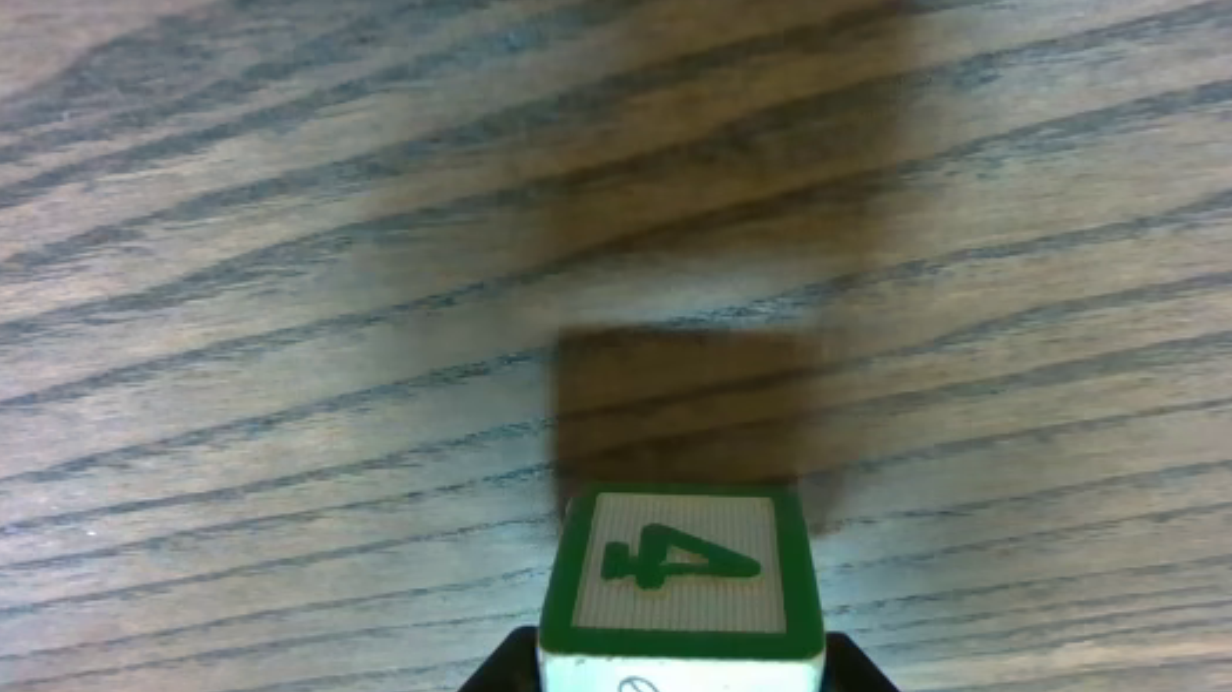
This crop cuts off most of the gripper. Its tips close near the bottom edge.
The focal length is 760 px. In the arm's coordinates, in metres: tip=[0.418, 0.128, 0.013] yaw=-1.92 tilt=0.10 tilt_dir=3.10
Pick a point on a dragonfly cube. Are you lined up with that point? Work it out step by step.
Dragonfly cube: at (679, 653)
Where the gripper would land: (700, 670)
Error right in the image ≈ -0.003 m
Error up in the image ≈ 0.016 m
Image right, in the arm's axes = (cos(yaw), sin(yaw)) = (cos(-1.92), sin(-1.92)) = (-0.342, -0.940)
Image up, in the arm's axes = (-sin(yaw), cos(yaw)) = (0.940, -0.342)
Move = error right × image right + error up × image up = -0.003 × (-0.342, -0.940) + 0.016 × (0.940, -0.342) = (0.016, -0.003) m
Target = tip + move = (0.418, 0.128) + (0.016, -0.003) = (0.434, 0.125) m
Length of the move = √(0.016² + (-0.003)²) = 0.016 m
Lined up (within 0.02 m)? 0.016 < 0.02, so yes
